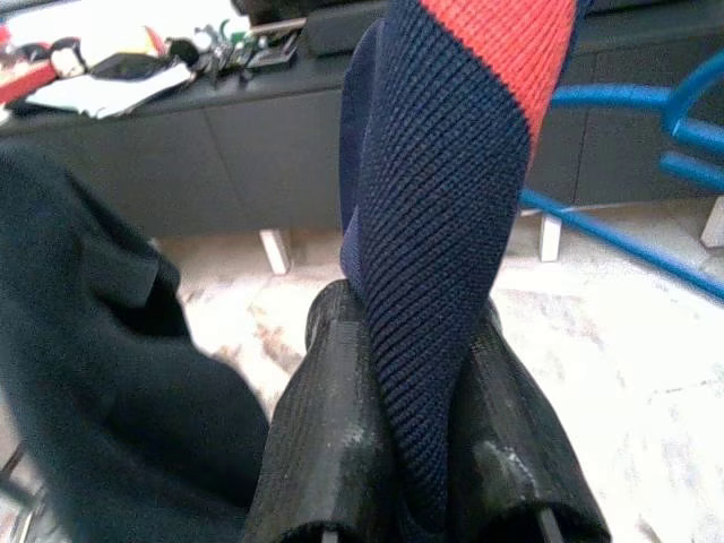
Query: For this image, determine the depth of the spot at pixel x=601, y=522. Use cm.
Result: 5.8
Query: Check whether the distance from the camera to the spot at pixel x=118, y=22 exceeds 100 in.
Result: no
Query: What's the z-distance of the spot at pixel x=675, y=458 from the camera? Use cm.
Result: 76.5
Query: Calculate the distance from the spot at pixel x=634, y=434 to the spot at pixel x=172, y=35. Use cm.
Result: 141.2
